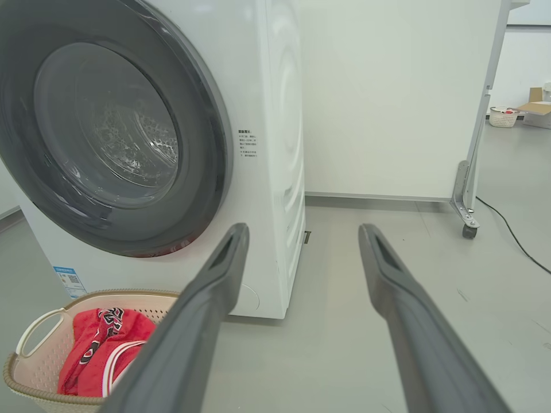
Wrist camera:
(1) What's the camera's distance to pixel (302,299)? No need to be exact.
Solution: 791 millimeters.
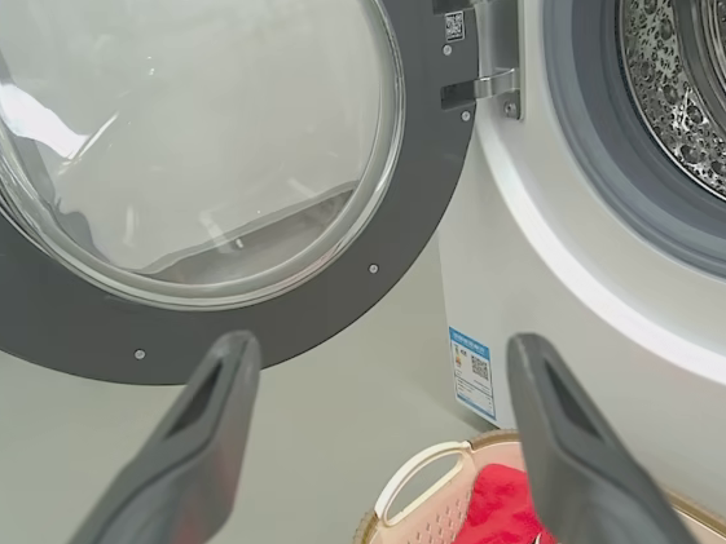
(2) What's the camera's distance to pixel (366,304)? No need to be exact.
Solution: 595 millimeters.
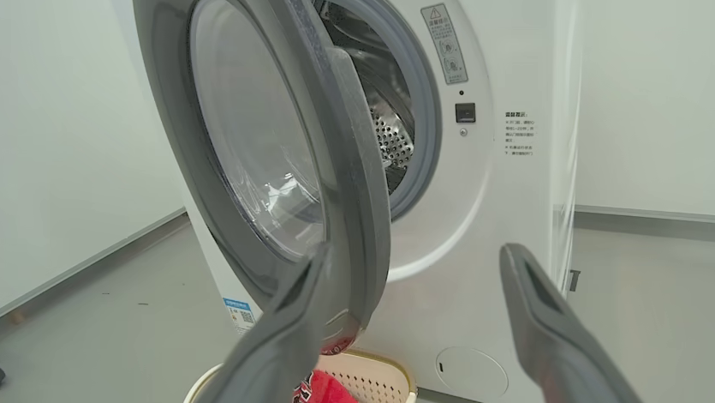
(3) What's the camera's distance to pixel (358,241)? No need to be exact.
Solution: 332 millimeters.
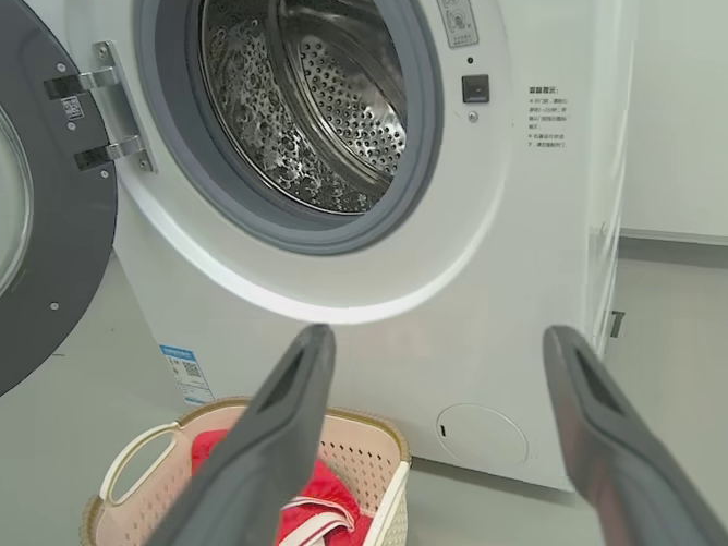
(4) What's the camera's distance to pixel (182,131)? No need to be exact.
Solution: 614 millimeters.
